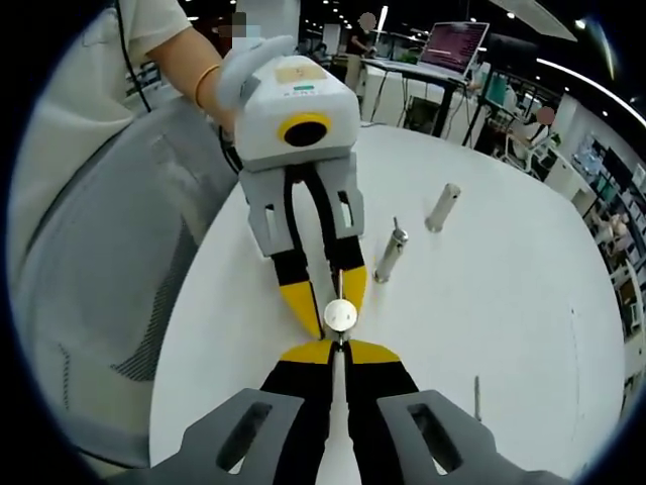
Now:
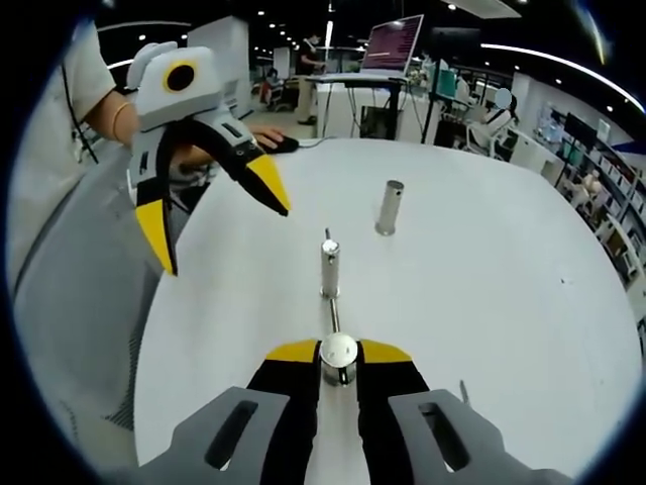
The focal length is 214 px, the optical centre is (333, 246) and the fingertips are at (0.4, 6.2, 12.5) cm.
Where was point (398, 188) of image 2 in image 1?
[455, 192]
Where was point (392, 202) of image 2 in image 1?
[447, 203]
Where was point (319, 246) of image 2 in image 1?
[388, 232]
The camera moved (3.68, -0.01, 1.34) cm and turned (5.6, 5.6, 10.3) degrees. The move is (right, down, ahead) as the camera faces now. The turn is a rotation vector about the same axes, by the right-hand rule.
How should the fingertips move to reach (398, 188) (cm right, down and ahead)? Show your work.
Match in image 1: (455, 192)
Lens distortion: too large to triangulate
Depth by eye ≈ 20.8 cm
Right of the camera ≈ 6.6 cm
Down from the camera ≈ -6.0 cm
Offset = (right, down, depth) - fingertips = (6.6, -6.0, 20.8) - (0.4, 6.2, 12.5) = (6.2, -12.2, 8.3) cm
Between the fingers? no
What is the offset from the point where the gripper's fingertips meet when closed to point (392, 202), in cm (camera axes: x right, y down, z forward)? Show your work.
Match in image 1: (447, 203)
Lens distortion: too large to triangulate
Depth by eye ≈ 21.9 cm
Right of the camera ≈ 6.2 cm
Down from the camera ≈ -4.7 cm
Offset = (right, down, depth) - fingertips = (6.2, -4.7, 21.9) - (0.4, 6.2, 12.5) = (5.8, -10.9, 9.4) cm
Between the fingers? no
